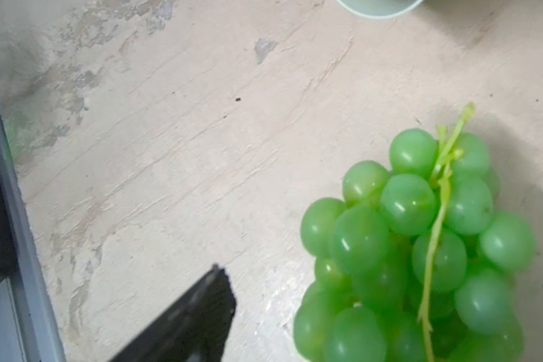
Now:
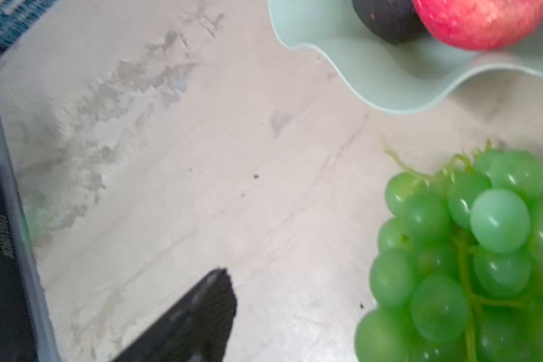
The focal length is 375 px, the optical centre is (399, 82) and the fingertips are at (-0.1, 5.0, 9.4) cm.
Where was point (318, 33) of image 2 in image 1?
out of view
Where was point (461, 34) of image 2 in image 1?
out of view
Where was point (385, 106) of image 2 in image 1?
[366, 13]
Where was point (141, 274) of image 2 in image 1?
[121, 188]
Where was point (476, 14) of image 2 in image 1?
out of view
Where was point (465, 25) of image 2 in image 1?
out of view
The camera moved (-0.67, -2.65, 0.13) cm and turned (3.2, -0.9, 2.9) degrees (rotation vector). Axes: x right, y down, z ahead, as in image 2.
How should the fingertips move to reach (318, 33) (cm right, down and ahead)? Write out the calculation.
Match in image 1: out of view, so can't triangulate
Estimated depth ~ 18.5 cm
Right of the camera = (x - centre x) * depth / focal length = (318 - 399) * 18.5 / 375 = -4.0 cm
Down from the camera = (y - centre y) * depth / focal length = (33 - 82) * 18.5 / 375 = -2.4 cm
Offset = (right, down, depth) - fingertips = (-4.0, -2.4, 18.5) - (-0.1, 5.0, 9.4) = (-3.9, -7.4, 9.1) cm
Would the fingertips close on that exact spot? no
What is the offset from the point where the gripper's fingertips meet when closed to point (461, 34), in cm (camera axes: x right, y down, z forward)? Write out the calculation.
Match in image 1: out of view, so can't triangulate
Estimated depth ~ 14.5 cm
Right of the camera = (x - centre x) * depth / focal length = (461 - 399) * 14.5 / 375 = 2.4 cm
Down from the camera = (y - centre y) * depth / focal length = (34 - 82) * 14.5 / 375 = -1.9 cm
Offset = (right, down, depth) - fingertips = (2.4, -1.9, 14.5) - (-0.1, 5.0, 9.4) = (2.5, -6.9, 5.1) cm
Would the fingertips close on that exact spot? no
